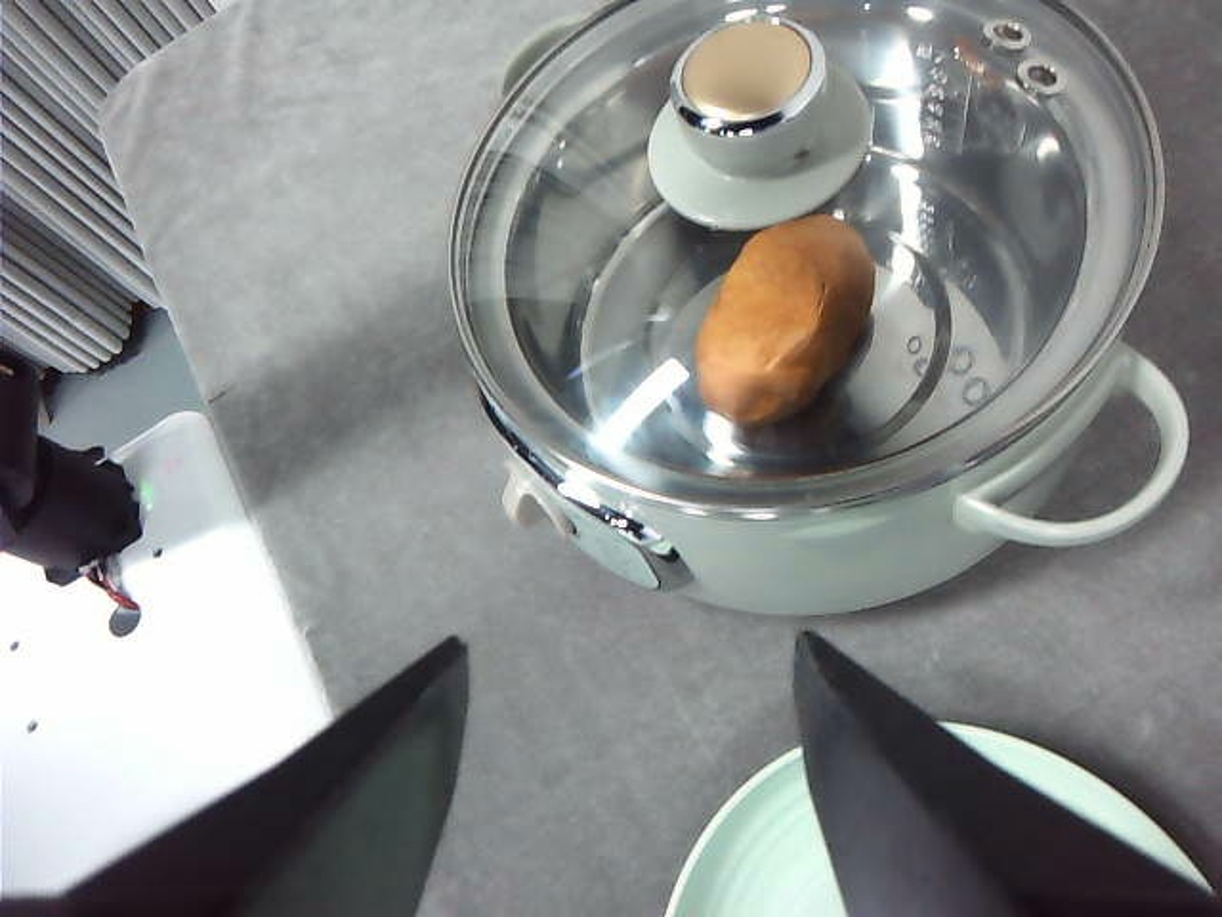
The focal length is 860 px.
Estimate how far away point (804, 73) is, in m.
0.248
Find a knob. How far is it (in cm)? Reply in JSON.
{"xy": [749, 81], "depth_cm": 25.2}
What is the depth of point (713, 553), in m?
0.291
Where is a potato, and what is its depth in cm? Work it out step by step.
Location: (785, 319)
Edge pixels: (735, 423), (837, 220)
Size in pixels = √((837 - 735)² + (423 - 220)²) = 227 px
True size ≈ 9.0 cm
Depth = focal length · true size / size in pixels = 860 · 9.0 / 227 = 34.1 cm
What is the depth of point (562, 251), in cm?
38.6
